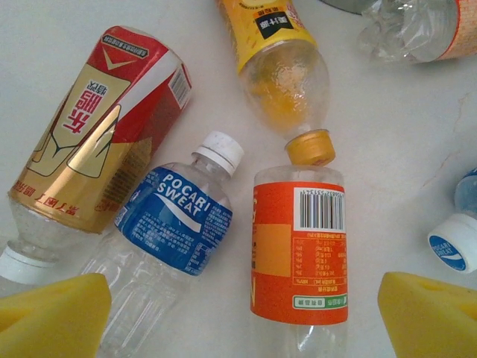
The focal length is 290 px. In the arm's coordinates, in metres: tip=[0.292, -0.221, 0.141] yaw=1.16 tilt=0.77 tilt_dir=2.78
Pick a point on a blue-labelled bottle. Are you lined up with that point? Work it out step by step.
Blue-labelled bottle: at (174, 220)
Where the gripper would land if lowered vertically: (250, 282)
Offset right in the picture ≈ -0.042 m
Offset up in the picture ≈ 0.034 m
Picture right, in the arm's axes = (cos(yaw), sin(yaw)) = (cos(1.16), sin(1.16)) = (0.399, 0.917)
Picture up, in the arm's axes = (-sin(yaw), cos(yaw)) = (-0.917, 0.399)
Move = offset right × picture right + offset up × picture up = -0.042 × (0.399, 0.917) + 0.034 × (-0.917, 0.399) = (-0.048, -0.025) m
New position = tip + move = (0.292, -0.221) + (-0.048, -0.025) = (0.244, -0.246) m
Distance to move = √((-0.048)² + (-0.025)²) = 0.054 m
Lined up (within 0.02 m)? 0.054 ≥ 0.02, so no
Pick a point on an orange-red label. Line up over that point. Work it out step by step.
Orange-red label: at (299, 249)
Where the gripper would land if lowered vertically: (250, 282)
Offset right in the picture ≈ 0.027 m
Offset up in the picture ≈ 0.017 m
Picture right, in the arm's axes = (cos(yaw), sin(yaw)) = (cos(1.16), sin(1.16)) = (0.399, 0.917)
Picture up, in the arm's axes = (-sin(yaw), cos(yaw)) = (-0.917, 0.399)
Move = offset right × picture right + offset up × picture up = 0.027 × (0.399, 0.917) + 0.017 × (-0.917, 0.399) = (-0.005, 0.032) m
New position = tip + move = (0.292, -0.221) + (-0.005, 0.032) = (0.287, -0.189) m
Distance to move = √((-0.005)² + 0.032²) = 0.032 m
Lined up to begin with (within 0.02 m)? 0.032 ≥ 0.02, so no
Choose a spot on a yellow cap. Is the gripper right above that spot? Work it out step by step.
Yellow cap: at (311, 148)
Where the gripper would land if lowered vertically: (250, 282)
Offset right in the picture ≈ 0.042 m
Offset up in the picture ≈ 0.082 m
Picture right, in the arm's axes = (cos(yaw), sin(yaw)) = (cos(1.16), sin(1.16)) = (0.399, 0.917)
Picture up, in the arm's axes = (-sin(yaw), cos(yaw)) = (-0.917, 0.399)
Move = offset right × picture right + offset up × picture up = 0.042 × (0.399, 0.917) + 0.082 × (-0.917, 0.399) = (-0.058, 0.071) m
New position = tip + move = (0.292, -0.221) + (-0.058, 0.071) = (0.234, -0.150) m
Distance to move = √((-0.058)² + 0.071²) = 0.092 m
Lined up (within 0.02 m)? 0.092 ≥ 0.02, so no
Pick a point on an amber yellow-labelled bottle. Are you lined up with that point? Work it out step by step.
Amber yellow-labelled bottle: at (282, 70)
Where the gripper would land if lowered vertically: (250, 282)
Offset right in the picture ≈ 0.025 m
Offset up in the picture ≈ 0.134 m
Picture right, in the arm's axes = (cos(yaw), sin(yaw)) = (cos(1.16), sin(1.16)) = (0.399, 0.917)
Picture up, in the arm's axes = (-sin(yaw), cos(yaw)) = (-0.917, 0.399)
Move = offset right × picture right + offset up × picture up = 0.025 × (0.399, 0.917) + 0.134 × (-0.917, 0.399) = (-0.113, 0.076) m
New position = tip + move = (0.292, -0.221) + (-0.113, 0.076) = (0.179, -0.145) m
Distance to move = √((-0.113)² + 0.076²) = 0.136 m
Lined up (within 0.02 m)? 0.136 ≥ 0.02, so no
